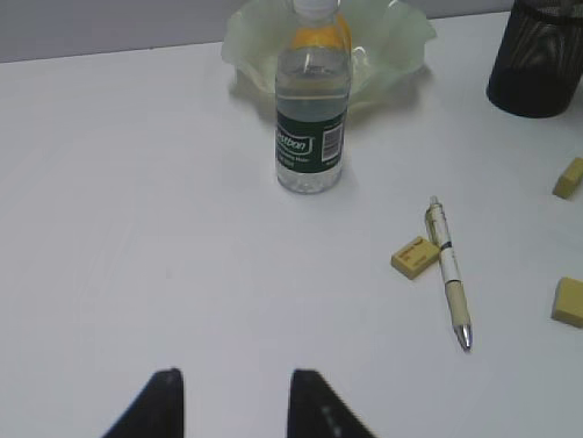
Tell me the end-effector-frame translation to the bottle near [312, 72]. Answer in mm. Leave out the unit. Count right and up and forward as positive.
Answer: 63, 49, 348
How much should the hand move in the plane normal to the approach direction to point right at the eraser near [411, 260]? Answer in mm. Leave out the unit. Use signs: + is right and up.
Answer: 139, -84
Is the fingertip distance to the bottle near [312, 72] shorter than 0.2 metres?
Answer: nope
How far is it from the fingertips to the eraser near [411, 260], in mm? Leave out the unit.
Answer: 345
